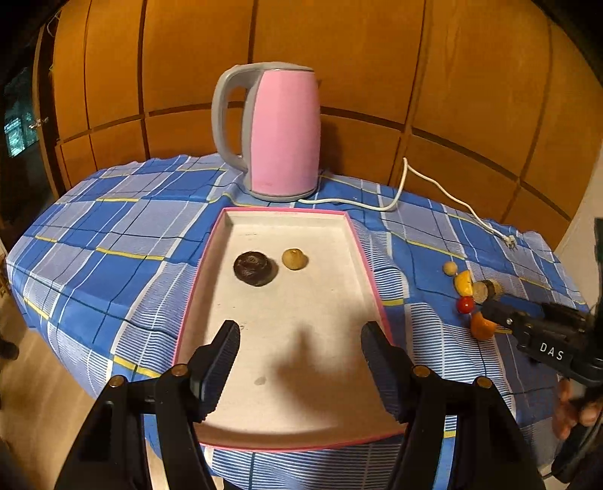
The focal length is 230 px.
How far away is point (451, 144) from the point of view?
41.3cm

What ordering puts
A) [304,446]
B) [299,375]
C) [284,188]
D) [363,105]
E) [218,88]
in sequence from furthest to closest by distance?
[363,105] → [284,188] → [218,88] → [299,375] → [304,446]

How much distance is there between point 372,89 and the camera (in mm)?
380

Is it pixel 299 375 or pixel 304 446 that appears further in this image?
pixel 299 375

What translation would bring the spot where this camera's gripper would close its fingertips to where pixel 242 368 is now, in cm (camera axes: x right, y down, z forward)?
(-5.1, 5.9, 5.6)

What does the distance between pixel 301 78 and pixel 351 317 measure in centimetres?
34.0

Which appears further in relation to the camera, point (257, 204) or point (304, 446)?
point (257, 204)

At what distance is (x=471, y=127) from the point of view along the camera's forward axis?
36.3cm

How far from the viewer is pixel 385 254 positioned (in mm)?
310

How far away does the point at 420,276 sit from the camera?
0.979ft

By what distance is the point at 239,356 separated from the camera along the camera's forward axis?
0.195 metres

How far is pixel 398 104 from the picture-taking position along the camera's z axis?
0.389 meters

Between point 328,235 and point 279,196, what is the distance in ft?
0.394

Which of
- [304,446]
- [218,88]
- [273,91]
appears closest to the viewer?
[304,446]

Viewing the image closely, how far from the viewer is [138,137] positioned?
53.6 centimetres

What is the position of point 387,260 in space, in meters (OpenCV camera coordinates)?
(0.114, -0.003, 0.285)

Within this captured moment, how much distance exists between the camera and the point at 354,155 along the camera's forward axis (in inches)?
19.58

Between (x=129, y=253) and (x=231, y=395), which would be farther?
(x=129, y=253)

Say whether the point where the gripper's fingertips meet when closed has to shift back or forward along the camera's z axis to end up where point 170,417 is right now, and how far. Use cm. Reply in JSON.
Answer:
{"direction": "back", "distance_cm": 8.1}

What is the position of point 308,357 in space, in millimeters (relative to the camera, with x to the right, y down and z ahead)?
(8, 87, 201)

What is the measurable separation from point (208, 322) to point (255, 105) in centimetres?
30.8

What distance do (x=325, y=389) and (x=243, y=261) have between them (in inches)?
6.21

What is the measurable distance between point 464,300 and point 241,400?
0.957ft

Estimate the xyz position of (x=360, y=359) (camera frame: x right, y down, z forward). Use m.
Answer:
(0.058, 0.092, 0.202)

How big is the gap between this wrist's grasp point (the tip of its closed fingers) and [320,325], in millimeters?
103

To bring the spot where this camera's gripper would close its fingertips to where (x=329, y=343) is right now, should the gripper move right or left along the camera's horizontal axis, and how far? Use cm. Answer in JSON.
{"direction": "right", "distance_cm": 2.9}

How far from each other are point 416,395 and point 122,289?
314 mm
